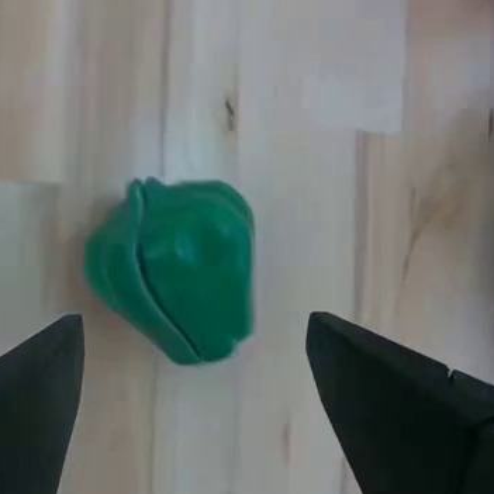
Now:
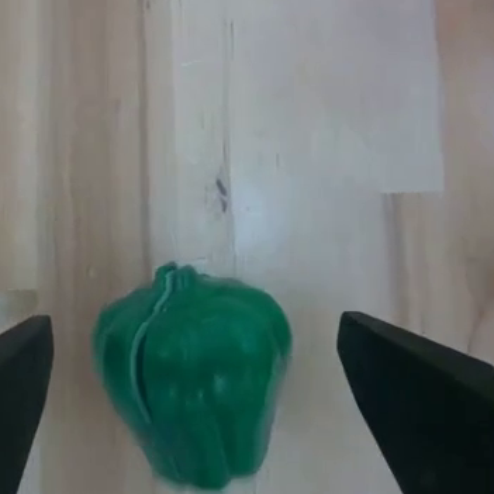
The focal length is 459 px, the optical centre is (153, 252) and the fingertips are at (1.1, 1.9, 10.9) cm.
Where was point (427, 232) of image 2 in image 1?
[384, 166]
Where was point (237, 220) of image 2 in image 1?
[240, 137]
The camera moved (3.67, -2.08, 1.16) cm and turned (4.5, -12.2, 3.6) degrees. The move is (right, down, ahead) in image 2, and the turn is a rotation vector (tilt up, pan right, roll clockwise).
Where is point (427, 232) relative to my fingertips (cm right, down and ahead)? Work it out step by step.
Same point in image 1: (384, 166)
Lens distortion: small
With the camera's turn undone = (384, 166) rotated by (-4.5, 12.2, -3.6) degrees = (513, 174)
Parallax in x = 513 − 427 = 86 px
Pixels from centre = 513 − 153 = 360 px
Depth = (focal length × move right − pixels from centre × move ahead) ÷ parallax = (459 × 3.67 − 360 × 1.16) ÷ 86 = (1684.53 − 417.6) ÷ 86 = 1266.93 ÷ 86 = 14.7 cm
Right of the camera = (x − centre x) × depth ÷ focal length = (427 − 153) × 14.7 ÷ 459 = 8.8 cm
Down from the camera = (y − centre y) × depth ÷ focal length = (232 − 252) × 14.7 ÷ 459 = -0.6 cm
From the fingertips = (right, down, depth) − fingertips = (8.8, -0.6, 14.7) − (1.1, 1.9, 10.9) = (7.7, -2.5, 3.8) cm
Would closing now pinch that exact spot? no
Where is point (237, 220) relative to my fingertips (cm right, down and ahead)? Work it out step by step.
Same point in image 1: (240, 137)
Lens distortion: small
With the camera's turn undone = (240, 137) rotated by (-4.5, 12.2, -3.6) degrees = (338, 160)
Parallax in x = 338 − 237 = 101 px
Pixels from centre = 338 − 153 = 185 px
Depth = (focal length × move right − pixels from centre × move ahead) ÷ parallax = (459 × 3.67 − 185 × 1.16) ÷ 101 = (1684.53 − 214.6) ÷ 101 = 1469.93 ÷ 101 = 14.6 cm
Right of the camera = (x − centre x) × depth ÷ focal length = (237 − 153) × 14.6 ÷ 459 = 2.7 cm
Down from the camera = (y − centre y) × depth ÷ focal length = (220 − 252) × 14.6 ÷ 459 = -1.0 cm
From the fingertips = (right, down, depth) − fingertips = (2.7, -1.0, 14.6) − (1.1, 1.9, 10.9) = (1.6, -2.9, 3.7) cm
Would closing now pinch that exact spot? no
